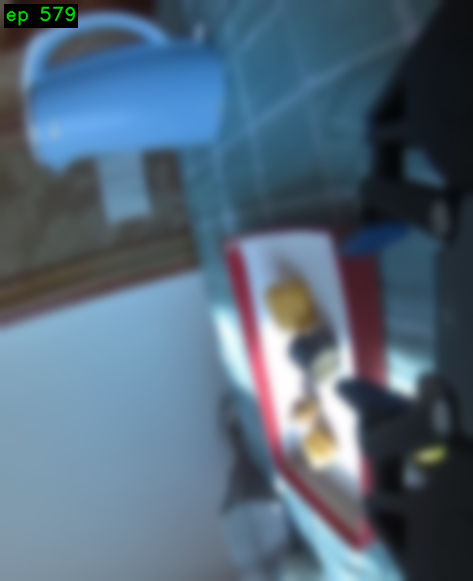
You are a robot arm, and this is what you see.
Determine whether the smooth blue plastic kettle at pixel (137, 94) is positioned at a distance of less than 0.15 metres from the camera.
no

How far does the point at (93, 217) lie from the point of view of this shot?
0.598 metres from the camera.

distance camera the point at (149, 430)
I'd say 0.745 metres.

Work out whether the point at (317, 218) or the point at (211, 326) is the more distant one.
I'd go with the point at (211, 326).

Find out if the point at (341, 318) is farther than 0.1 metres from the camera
yes

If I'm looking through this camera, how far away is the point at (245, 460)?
It's roughly 0.670 metres from the lens.

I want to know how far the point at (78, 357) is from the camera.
0.672 metres.

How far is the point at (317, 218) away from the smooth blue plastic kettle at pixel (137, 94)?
Roughly 0.248 metres in a straight line.

